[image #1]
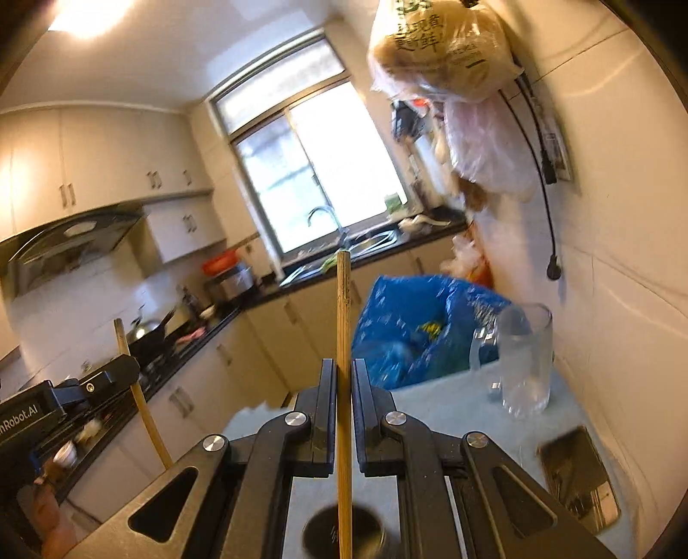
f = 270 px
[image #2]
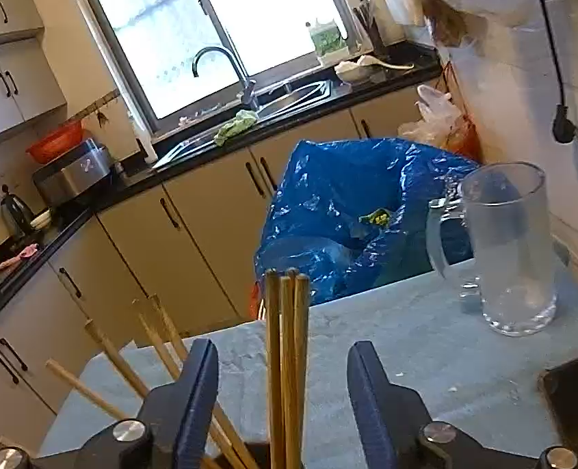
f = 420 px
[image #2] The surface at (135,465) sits 0.07 metres from the camera.
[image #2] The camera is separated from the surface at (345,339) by 0.46 metres.
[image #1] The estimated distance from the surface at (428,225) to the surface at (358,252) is 0.43 metres.
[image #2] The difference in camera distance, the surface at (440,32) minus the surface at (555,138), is 0.35 metres.
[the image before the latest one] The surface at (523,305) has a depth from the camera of 0.29 metres.
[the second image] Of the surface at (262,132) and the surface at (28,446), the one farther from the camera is the surface at (262,132).
